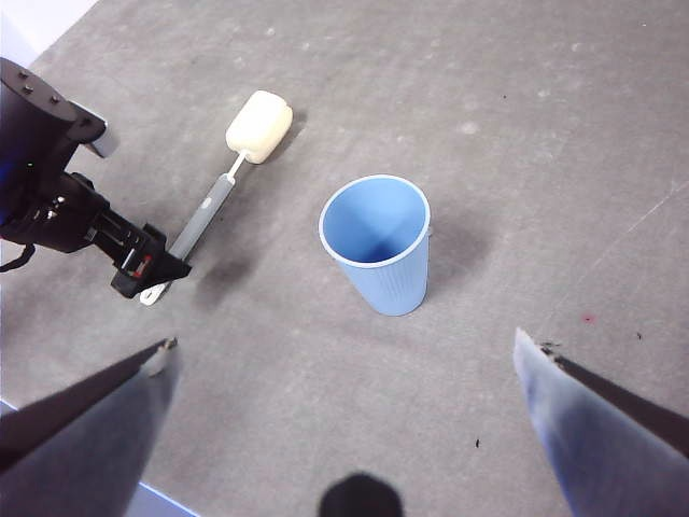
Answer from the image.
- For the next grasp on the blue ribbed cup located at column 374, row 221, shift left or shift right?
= right
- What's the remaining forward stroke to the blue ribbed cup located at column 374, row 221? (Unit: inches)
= 10.6
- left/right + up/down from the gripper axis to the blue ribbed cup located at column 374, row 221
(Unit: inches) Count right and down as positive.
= (0.7, 1.8)
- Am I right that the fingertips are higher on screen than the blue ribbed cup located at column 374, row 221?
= no
